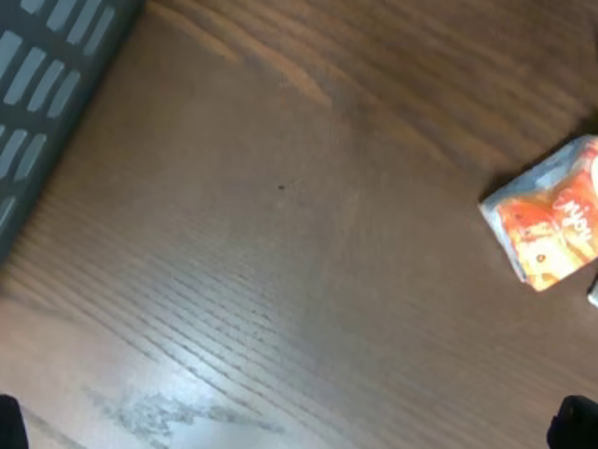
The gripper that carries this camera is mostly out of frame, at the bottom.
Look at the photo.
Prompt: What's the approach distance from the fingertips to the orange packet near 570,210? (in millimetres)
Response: 180

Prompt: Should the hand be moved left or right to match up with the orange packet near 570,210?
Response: right

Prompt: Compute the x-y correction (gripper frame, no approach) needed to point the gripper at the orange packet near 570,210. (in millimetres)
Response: right by 145, down by 35

